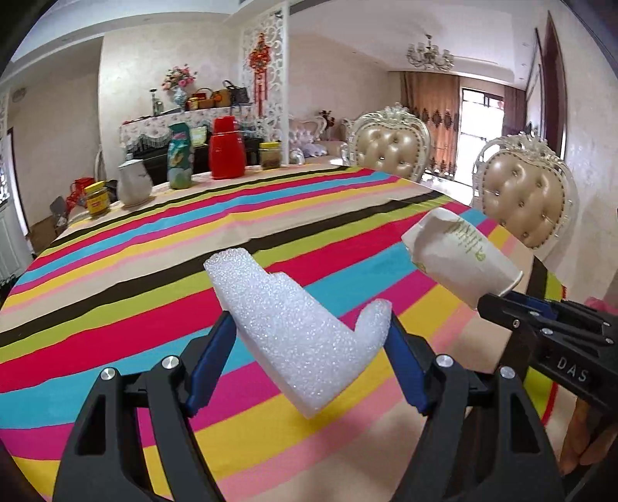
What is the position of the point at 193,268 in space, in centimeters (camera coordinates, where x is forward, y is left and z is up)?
(32.7, 17.3, -2.2)

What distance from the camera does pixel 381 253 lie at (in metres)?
0.365

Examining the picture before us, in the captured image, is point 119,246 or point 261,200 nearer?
point 119,246

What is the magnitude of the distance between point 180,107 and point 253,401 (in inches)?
109.89

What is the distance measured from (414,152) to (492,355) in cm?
121.3

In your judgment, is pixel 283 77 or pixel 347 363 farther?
pixel 283 77

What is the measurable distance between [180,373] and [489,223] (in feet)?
2.283

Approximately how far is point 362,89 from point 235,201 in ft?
15.478

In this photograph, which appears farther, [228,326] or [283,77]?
[283,77]

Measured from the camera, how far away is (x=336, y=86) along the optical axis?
11.218 ft

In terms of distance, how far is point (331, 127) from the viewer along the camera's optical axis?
12.043 feet

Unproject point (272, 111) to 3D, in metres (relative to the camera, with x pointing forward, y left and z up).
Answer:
(2.261, 0.401, 1.576)

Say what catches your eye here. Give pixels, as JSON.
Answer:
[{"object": "window", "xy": [477, 128]}]

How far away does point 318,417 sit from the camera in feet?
0.503

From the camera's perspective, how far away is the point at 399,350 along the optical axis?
0.291 ft

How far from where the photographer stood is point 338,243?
393 mm

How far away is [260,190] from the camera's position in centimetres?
66.0

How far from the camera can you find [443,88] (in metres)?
3.632
